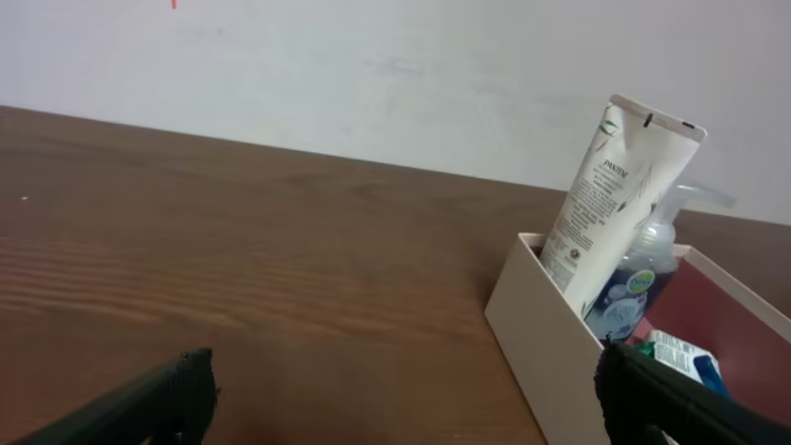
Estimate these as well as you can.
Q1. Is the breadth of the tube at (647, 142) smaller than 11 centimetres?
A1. yes

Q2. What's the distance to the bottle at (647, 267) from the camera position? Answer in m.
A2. 0.312 metres

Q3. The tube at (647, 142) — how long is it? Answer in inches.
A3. 5.0 inches

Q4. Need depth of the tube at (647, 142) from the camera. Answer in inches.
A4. 9.6 inches

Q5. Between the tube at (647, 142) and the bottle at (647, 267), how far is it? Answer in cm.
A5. 11.6 centimetres

